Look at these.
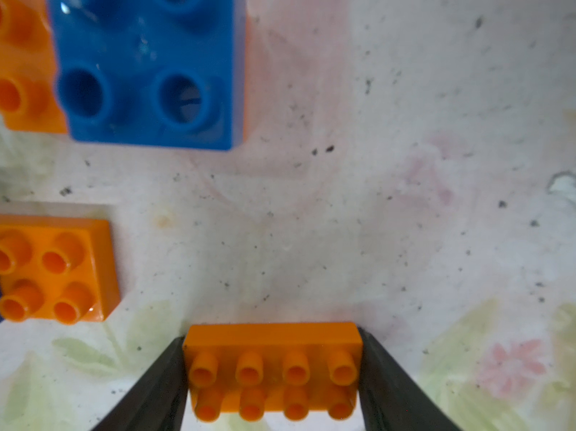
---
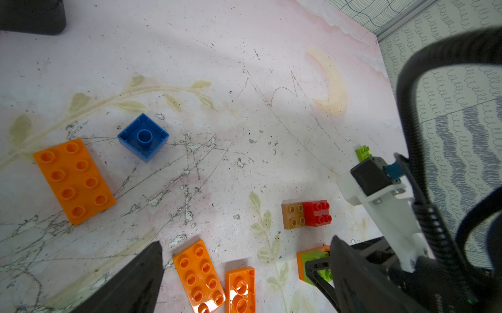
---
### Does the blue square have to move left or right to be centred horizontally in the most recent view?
right

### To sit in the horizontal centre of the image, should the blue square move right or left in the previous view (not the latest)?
right

